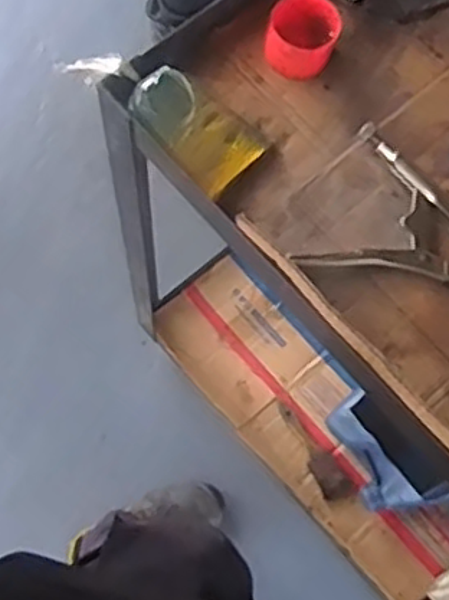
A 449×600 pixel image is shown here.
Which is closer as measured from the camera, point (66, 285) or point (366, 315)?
point (366, 315)

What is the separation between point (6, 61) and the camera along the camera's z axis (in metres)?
1.76

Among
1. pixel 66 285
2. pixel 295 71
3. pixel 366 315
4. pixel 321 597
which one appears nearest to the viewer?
pixel 366 315

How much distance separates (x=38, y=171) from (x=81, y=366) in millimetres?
423

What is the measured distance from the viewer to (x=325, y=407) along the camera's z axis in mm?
1465

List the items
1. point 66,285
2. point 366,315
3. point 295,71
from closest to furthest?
point 366,315 → point 295,71 → point 66,285

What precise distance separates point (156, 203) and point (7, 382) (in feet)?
1.53

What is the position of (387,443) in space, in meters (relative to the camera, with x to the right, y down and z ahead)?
(0.259, 0.229, 1.327)

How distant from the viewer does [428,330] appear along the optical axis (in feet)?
2.38

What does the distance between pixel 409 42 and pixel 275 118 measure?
0.17 metres

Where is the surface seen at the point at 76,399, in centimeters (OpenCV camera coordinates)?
(-28.5, 19.2, 155.5)

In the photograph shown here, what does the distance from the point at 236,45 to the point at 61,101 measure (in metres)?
1.00

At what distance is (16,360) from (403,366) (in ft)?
3.36

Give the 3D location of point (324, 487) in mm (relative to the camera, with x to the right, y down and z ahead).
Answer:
(169, 318, 1410)

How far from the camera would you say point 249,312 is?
1.52 metres

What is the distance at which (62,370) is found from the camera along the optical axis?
1.56 m

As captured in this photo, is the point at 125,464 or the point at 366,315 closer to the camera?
the point at 366,315

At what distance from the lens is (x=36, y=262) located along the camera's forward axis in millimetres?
1603

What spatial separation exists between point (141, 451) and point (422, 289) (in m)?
0.91

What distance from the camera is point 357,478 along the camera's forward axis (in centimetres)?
141.1

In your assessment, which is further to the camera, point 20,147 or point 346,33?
point 20,147

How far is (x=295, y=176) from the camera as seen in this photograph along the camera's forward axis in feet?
2.50

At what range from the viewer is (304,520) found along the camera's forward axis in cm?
146.8
